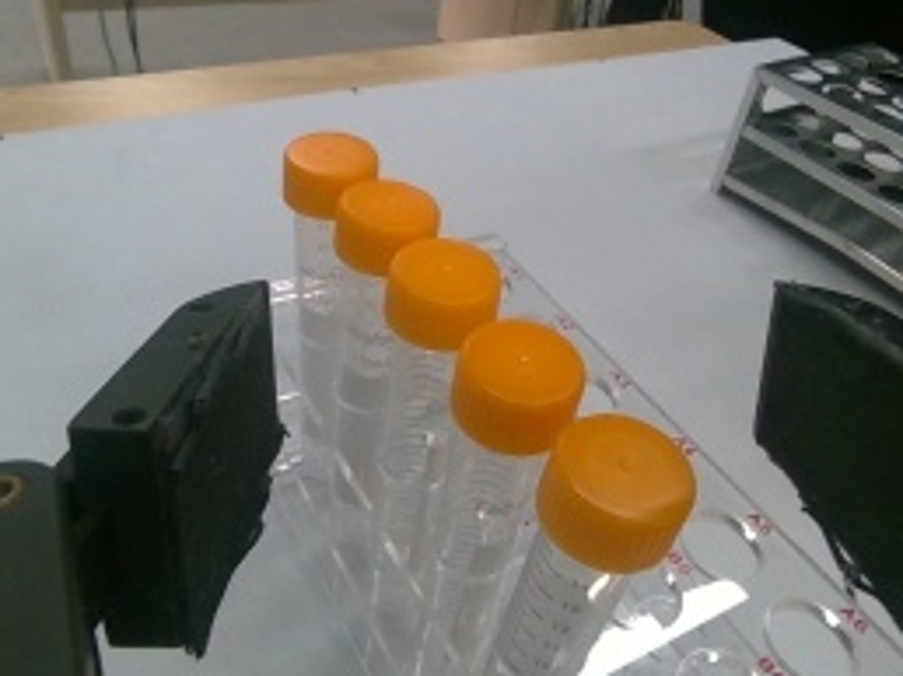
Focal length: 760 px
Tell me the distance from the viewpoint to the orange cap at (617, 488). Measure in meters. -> Approximately 0.103 meters.
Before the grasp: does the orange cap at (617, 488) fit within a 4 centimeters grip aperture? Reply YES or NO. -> YES
